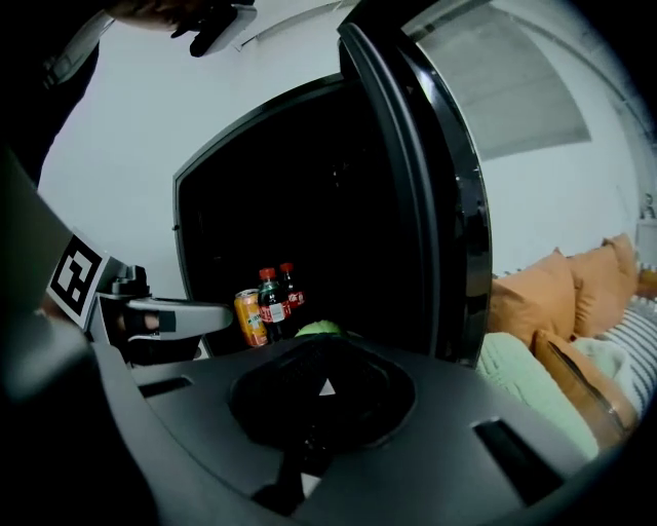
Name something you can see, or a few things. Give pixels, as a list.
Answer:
- cabbage [319,330]
- open fridge door [431,207]

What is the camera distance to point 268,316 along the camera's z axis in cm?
26.2
